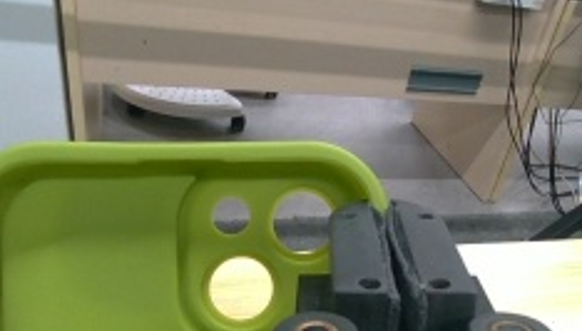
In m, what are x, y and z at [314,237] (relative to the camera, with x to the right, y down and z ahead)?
(0.064, 0.191, 1.413)

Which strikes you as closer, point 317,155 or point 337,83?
point 317,155

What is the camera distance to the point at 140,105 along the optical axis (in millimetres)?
1767

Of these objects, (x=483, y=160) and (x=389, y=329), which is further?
(x=483, y=160)

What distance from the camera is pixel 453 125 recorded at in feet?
6.138

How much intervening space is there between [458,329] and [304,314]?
2.3cm

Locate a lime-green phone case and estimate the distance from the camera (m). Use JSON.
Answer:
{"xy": [95, 329], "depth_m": 0.121}

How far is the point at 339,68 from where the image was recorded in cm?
137.3

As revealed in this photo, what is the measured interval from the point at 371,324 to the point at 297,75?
4.289 feet

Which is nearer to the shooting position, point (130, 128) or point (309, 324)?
point (309, 324)

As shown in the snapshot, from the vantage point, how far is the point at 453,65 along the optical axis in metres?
1.429

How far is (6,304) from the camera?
11.7 cm

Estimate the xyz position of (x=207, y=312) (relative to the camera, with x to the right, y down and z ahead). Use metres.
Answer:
(-0.020, 0.035, 0.128)

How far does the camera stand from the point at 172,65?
1.285 m

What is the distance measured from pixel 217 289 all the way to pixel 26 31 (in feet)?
3.338

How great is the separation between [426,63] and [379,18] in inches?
7.49

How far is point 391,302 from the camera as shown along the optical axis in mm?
78

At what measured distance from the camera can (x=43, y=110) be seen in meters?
1.217
